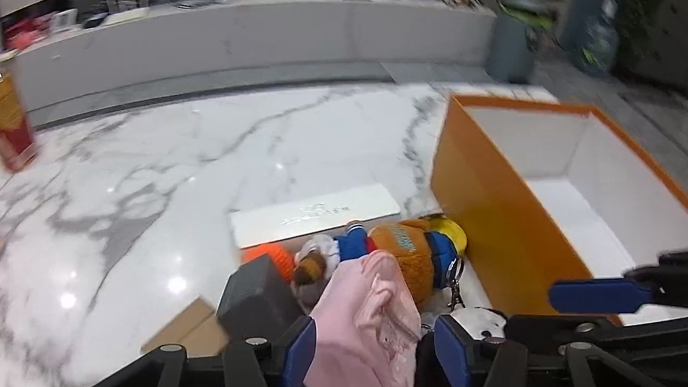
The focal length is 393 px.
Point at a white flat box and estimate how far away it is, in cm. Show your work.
Location: (317, 214)
Opposite edges: (234, 238), (397, 204)
Span in the image = √((397 - 234)² + (238 - 204)²) = 167 px
Real span ≈ 16.0 cm
Distance from the camera = focal length · real span / span in the image = 393 · 16.0 / 167 = 37.7 cm
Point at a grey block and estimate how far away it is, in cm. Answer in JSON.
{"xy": [256, 301], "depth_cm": 20.6}
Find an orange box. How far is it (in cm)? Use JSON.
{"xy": [485, 206], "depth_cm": 34.4}
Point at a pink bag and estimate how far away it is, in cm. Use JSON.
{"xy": [370, 326], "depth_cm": 20.8}
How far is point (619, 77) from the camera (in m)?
2.393
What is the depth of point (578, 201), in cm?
48.4
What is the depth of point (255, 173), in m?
0.443
